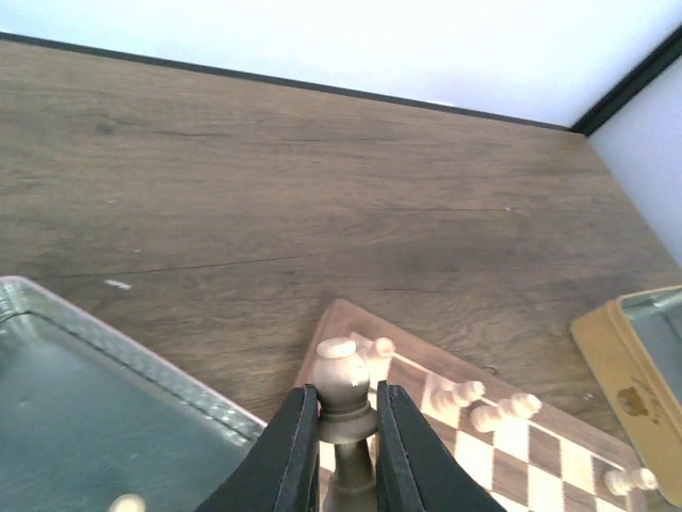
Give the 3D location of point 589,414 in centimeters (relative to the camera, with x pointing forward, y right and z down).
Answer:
(38.4, 22.7, 14.4)

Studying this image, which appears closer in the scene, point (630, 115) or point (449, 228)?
point (449, 228)

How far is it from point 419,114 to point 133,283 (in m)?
0.412

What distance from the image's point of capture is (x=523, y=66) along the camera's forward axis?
0.607 metres

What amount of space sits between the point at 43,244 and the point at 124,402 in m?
0.121

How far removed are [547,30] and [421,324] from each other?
18.38 inches

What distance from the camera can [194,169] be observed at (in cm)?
35.3

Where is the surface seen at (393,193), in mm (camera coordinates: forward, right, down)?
(440, 51, -69)

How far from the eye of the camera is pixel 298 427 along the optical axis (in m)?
0.071

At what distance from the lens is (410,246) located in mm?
408

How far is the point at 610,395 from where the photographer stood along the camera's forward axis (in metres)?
0.400

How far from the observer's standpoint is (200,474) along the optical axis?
0.235 metres

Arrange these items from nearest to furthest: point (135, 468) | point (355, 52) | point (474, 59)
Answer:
point (135, 468), point (355, 52), point (474, 59)

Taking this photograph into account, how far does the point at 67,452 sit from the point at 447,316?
0.958 feet

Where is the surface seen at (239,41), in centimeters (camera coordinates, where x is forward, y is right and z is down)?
(44.6, -11.4, -23.5)

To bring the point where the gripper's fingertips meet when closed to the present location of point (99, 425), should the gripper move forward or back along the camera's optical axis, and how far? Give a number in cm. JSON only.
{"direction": "forward", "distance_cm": 13.4}

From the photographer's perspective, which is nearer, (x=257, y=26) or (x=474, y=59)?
(x=257, y=26)

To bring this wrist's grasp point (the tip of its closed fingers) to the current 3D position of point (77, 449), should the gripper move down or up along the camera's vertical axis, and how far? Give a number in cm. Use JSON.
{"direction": "down", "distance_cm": 6.6}

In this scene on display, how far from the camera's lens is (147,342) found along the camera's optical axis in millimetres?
265

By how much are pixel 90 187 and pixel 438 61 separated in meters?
0.451

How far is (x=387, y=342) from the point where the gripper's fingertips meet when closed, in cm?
17.7

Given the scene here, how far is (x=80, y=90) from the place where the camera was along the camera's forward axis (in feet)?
1.149

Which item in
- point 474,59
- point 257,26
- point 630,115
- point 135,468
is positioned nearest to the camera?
point 135,468

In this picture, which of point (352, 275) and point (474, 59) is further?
point (474, 59)

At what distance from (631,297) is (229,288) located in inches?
15.36

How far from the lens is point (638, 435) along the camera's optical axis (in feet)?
1.243

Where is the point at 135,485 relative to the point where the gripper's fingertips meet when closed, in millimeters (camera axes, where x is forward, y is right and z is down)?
(126, -113, 86)
